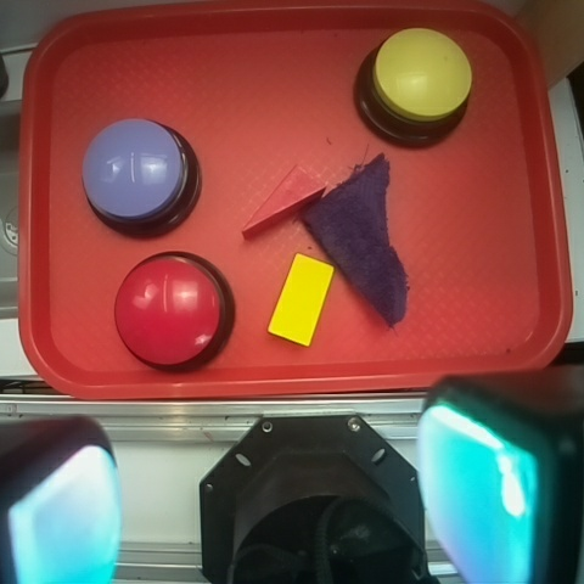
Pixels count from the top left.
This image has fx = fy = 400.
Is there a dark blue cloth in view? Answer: yes
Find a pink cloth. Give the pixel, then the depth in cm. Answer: no pink cloth in view
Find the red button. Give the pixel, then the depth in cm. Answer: [170, 310], 26.3 cm
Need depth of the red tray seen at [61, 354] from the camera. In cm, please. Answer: about 28.9 cm
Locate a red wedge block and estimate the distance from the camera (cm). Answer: [284, 202], 27.6 cm
